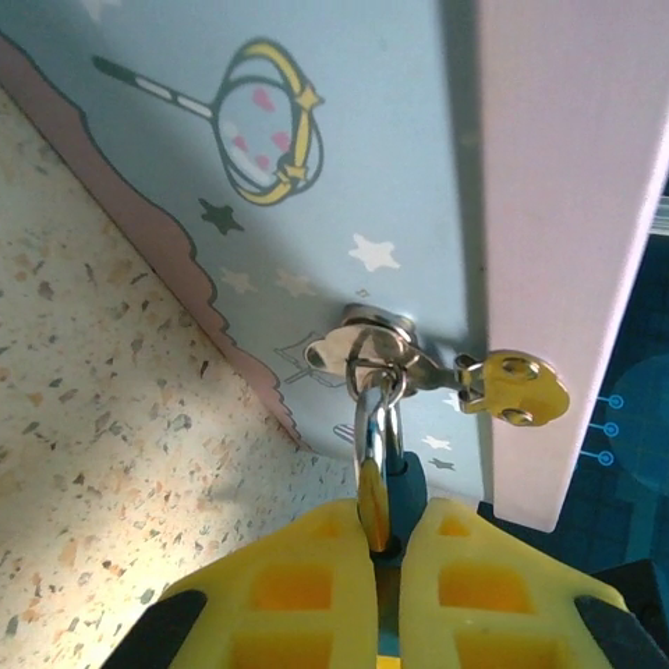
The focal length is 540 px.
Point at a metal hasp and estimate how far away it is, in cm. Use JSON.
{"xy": [512, 383], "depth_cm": 8.2}
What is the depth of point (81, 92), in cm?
6.3
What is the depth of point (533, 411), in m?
0.09
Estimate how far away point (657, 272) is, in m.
0.73
